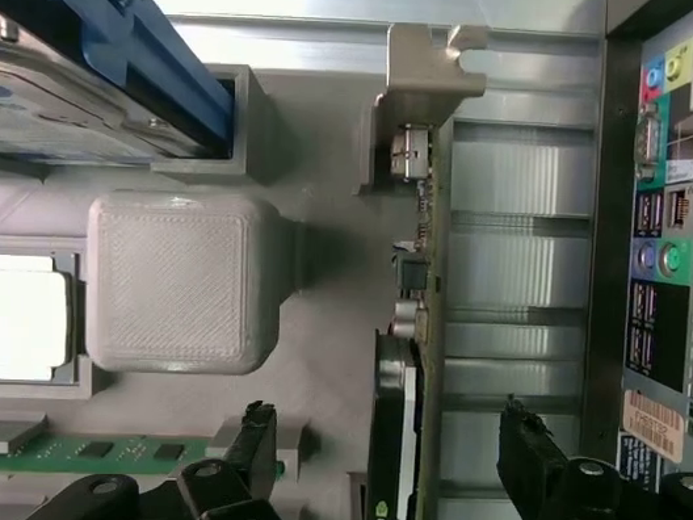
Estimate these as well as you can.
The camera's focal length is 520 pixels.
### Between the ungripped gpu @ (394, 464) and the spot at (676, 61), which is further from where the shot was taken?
the spot at (676, 61)

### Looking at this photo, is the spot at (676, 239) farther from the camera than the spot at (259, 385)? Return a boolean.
false

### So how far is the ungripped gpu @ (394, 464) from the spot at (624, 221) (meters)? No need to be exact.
0.14 m

